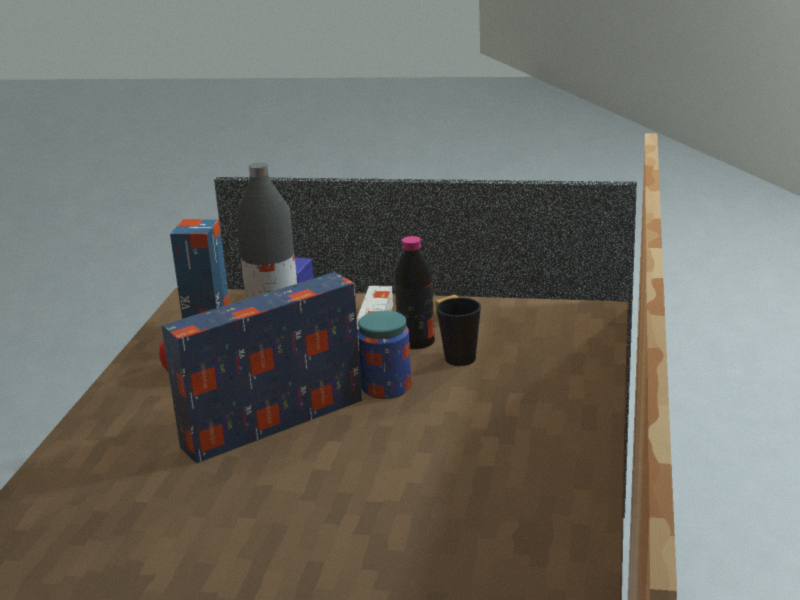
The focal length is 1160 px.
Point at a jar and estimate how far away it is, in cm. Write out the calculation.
Location: (384, 354)
Edges: (382, 311), (387, 398)
Apparent span = √((387 − 382)² + (398 − 311)²) = 87 px
Physical span ≈ 13.3 cm
Depth = focal length × physical span / apparent span = 1160 × 13.3 / 87 = 177.3 cm
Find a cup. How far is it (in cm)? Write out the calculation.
Location: (459, 329)
Edges: (458, 297), (458, 365)
Apparent span = 365 − 297 = 68 px
Physical span ≈ 11.1 cm
Depth = focal length × physical span / apparent span = 1160 × 11.1 / 68 = 189.4 cm
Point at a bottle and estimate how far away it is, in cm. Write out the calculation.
Location: (265, 236)
Edges: (238, 232), (290, 226)
Apparent span = √((290 − 238)² + (232 − 226)²) = 52 px
Physical span ≈ 8.6 cm
Depth = focal length × physical span / apparent span = 1160 × 8.6 / 52 = 191.8 cm
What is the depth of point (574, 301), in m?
2.070
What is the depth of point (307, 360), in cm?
169.9
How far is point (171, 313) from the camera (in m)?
2.112
